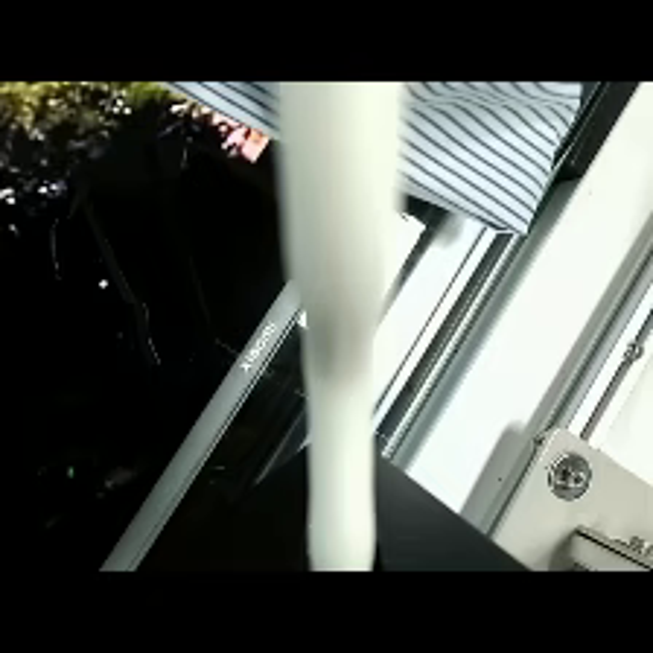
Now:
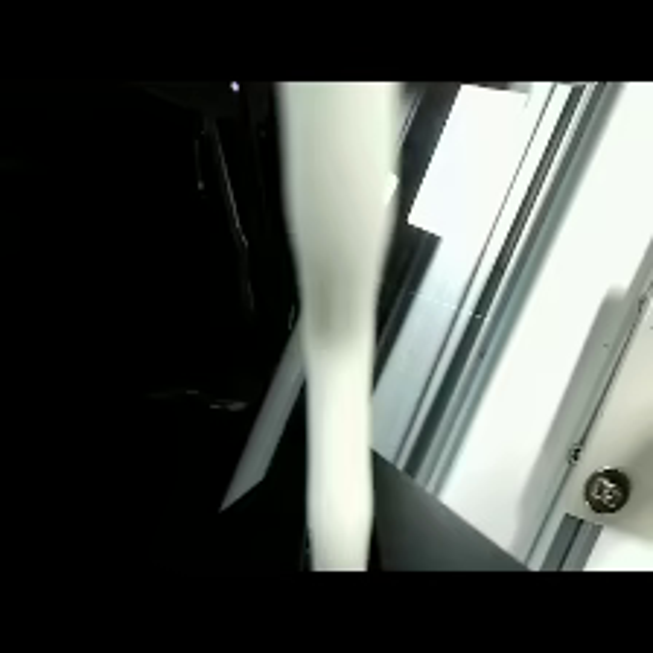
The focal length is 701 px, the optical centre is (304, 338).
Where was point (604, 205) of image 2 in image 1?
[514, 345]
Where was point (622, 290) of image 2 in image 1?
[520, 426]
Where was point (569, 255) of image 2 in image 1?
[478, 385]
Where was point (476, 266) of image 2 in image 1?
[393, 382]
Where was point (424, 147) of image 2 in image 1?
hidden
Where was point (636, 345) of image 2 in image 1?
[530, 481]
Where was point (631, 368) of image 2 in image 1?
[522, 503]
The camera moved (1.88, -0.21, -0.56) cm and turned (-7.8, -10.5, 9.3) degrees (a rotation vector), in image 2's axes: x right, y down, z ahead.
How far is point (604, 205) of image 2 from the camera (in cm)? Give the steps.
Same point in image 1: (514, 345)
Lens distortion: small
Corrected for the turn = (514, 345) rotated by (7.8, 10.5, -9.3) degrees = (657, 198)
Disparity in x = 657 - 604 = 53 px
Pixels from centre = 657 - 304 = 353 px
Depth = (focal length * move right - pixels from centre * move ahead) / disparity = (701 * 1.88 - 353 * (-0.56)) / 53 = (1317.88 - (-197.68)) / 53 = 1515.56 / 53 = 28.6 cm
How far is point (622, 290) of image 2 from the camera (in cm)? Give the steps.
Same point in image 1: (520, 426)
Lens distortion: small
Corrected for the turn = (520, 426) rotated by (7.8, 10.5, -9.3) degrees = (674, 284)
Disparity in x = 674 - 622 = 52 px
Pixels from centre = 674 - 304 = 370 px
Depth = (focal length * move right - pixels from centre * move ahead) / disparity = (701 * 1.88 - 370 * (-0.56)) / 52 = (1317.88 - (-207.2)) / 52 = 1525.08 / 52 = 29.3 cm
